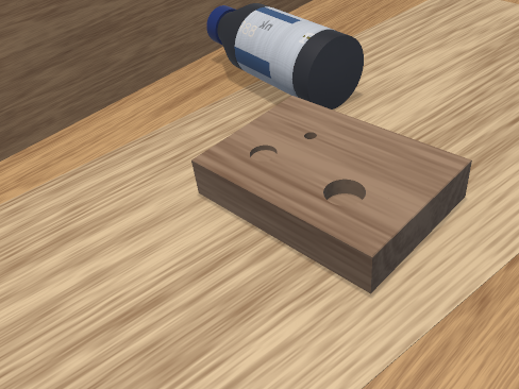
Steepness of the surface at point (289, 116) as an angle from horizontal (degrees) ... 0
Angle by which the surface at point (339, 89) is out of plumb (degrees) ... 0
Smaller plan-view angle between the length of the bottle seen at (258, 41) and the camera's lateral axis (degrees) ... 52
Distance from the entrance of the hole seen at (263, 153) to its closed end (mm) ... 3
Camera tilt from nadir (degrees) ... 51
